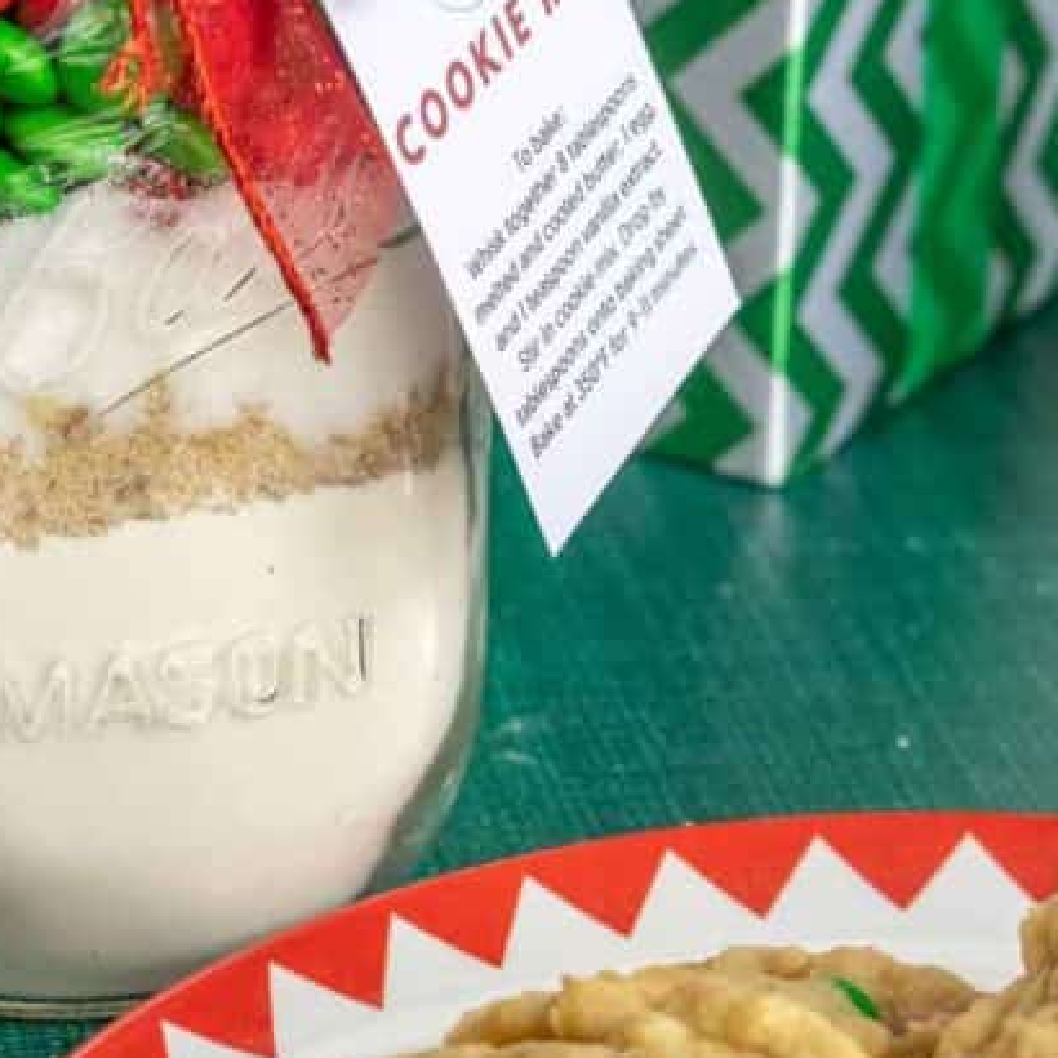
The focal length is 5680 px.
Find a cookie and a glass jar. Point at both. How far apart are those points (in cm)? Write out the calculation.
Cookie: at (814, 981), depth ≈ 55.4 cm
Glass jar: at (60, 326), depth ≈ 58.0 cm
Offset across the image ≈ 9.8 cm
Depth offset = 58.0 − 55.4 = 2.6 cm
Straight-line distance = √(offset across the image² + depth offset²) = √(9.8² + 2.6²) = 10.1 cm
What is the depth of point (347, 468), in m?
0.600
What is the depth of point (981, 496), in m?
0.757
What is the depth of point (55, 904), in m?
0.599
